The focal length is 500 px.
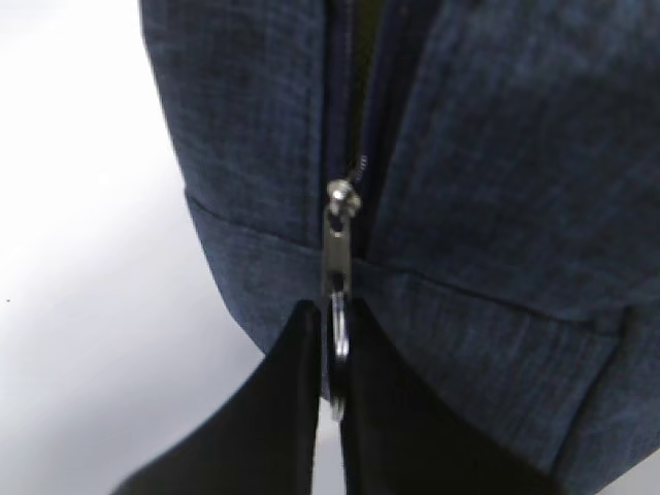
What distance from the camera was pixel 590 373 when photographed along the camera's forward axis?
9.9 cm

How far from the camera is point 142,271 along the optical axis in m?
0.230

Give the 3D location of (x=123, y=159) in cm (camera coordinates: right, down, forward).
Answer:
(-12.1, -4.0, 29.5)

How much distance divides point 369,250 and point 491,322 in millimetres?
28

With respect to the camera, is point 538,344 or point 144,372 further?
point 144,372

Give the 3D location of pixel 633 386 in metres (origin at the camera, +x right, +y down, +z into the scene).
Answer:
(0.058, 0.031, 0.099)

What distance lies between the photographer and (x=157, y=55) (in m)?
0.091

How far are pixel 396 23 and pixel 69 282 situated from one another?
21.5 centimetres

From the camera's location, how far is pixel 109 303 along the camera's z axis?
0.220 meters

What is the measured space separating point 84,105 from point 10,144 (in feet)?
0.170

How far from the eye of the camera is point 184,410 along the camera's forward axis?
0.181 metres

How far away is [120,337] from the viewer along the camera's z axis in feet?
0.677

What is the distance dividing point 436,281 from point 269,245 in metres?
0.040

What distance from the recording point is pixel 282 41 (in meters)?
0.079

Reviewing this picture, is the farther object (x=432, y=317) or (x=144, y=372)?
(x=144, y=372)

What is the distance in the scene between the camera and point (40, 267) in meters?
0.242

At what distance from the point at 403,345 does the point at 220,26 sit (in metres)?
0.079

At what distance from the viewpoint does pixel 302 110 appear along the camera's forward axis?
0.286 feet

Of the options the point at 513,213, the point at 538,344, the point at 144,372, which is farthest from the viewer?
the point at 144,372

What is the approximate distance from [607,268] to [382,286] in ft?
0.146

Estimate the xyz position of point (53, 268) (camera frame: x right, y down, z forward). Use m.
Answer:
(-0.132, 0.019, 0.240)

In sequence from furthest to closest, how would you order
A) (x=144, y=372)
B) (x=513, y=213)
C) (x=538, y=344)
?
1. (x=144, y=372)
2. (x=538, y=344)
3. (x=513, y=213)
